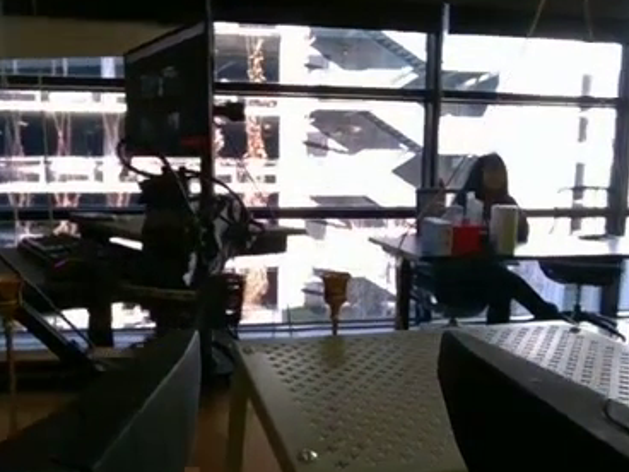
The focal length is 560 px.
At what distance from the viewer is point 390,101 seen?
347.5cm

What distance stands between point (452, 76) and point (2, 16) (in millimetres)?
2620

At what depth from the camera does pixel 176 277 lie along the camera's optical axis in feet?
1.957

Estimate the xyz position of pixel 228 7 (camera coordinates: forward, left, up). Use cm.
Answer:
(325.7, 51.0, 133.6)

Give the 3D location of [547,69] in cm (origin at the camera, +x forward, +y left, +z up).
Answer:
(365.6, -148.1, 106.1)

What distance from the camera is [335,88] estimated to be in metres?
3.408

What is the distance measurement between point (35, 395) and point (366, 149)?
9.678 ft

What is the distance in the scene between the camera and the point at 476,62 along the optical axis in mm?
3559

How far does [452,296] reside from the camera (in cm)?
264.0

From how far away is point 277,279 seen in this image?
330.0 centimetres

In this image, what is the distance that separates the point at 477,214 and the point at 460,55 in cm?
142.6

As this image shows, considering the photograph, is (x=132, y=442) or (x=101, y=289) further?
(x=101, y=289)

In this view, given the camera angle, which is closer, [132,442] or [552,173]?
[132,442]

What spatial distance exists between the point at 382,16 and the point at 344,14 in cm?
23.5

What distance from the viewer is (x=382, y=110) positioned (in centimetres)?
346.9

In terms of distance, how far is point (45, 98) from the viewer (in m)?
2.997

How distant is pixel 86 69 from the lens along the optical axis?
3.019m

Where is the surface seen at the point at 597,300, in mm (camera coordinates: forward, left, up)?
(3549, -1761, -403)

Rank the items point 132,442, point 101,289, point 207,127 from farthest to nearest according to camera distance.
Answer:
point 207,127 > point 101,289 > point 132,442

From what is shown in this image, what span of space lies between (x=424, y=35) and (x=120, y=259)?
2.855 meters

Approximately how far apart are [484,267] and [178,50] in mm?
1696

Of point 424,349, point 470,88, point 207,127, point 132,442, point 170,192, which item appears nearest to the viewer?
point 132,442

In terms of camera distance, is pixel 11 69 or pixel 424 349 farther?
pixel 11 69
